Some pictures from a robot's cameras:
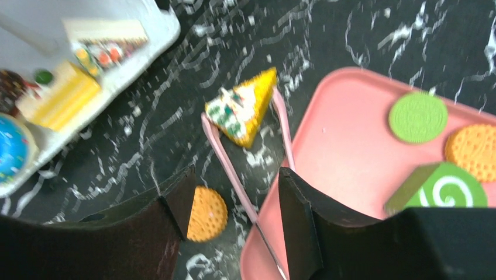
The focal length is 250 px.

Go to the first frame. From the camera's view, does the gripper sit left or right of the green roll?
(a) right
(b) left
(b) left
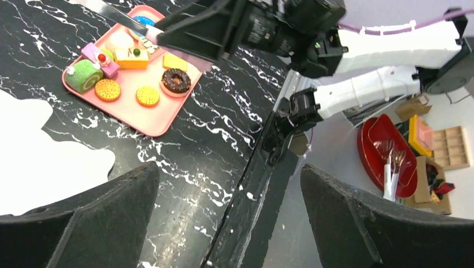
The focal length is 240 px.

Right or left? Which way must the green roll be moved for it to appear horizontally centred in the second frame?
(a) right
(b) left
(a) right
